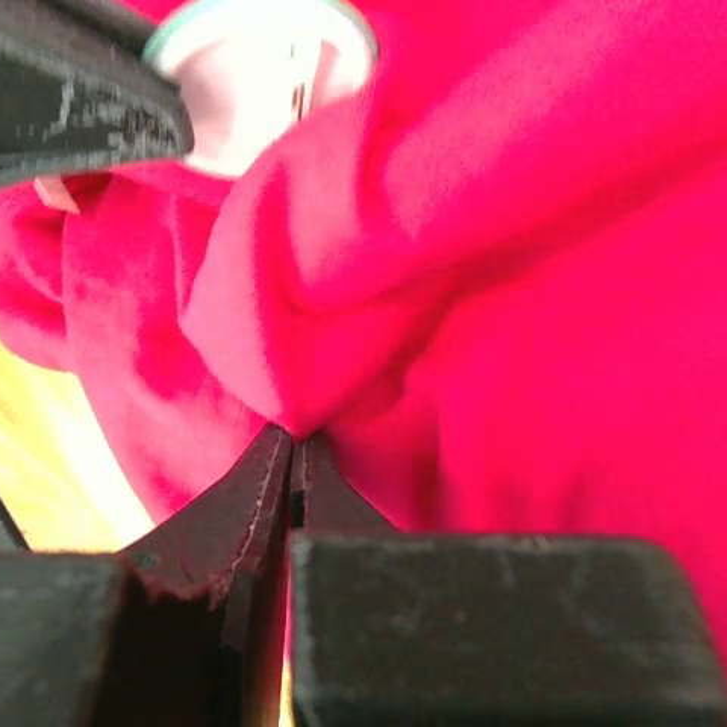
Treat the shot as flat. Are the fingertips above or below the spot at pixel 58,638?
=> above
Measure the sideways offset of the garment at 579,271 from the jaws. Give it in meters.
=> 0.055 m to the right
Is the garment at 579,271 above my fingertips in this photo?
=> yes
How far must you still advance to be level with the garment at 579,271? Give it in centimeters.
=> 1.1 cm
